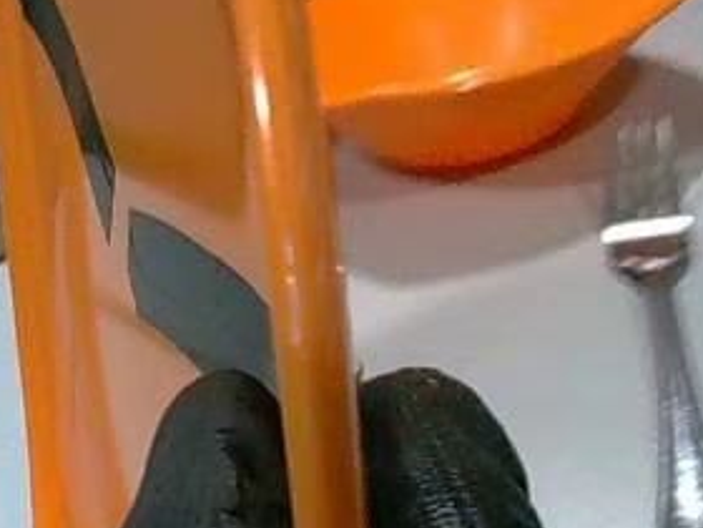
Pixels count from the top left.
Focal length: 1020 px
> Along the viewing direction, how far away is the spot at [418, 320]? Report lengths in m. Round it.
It's roughly 0.34 metres from the lens.
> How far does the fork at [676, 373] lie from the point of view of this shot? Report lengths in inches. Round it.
It's about 11 inches away.
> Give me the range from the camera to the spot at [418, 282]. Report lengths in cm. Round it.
It's 36 centimetres away.
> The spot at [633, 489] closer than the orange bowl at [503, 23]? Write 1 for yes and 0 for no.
1
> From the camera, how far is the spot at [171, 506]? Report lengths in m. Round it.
The depth is 0.07 metres.
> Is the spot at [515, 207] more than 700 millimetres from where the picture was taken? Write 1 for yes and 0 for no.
0
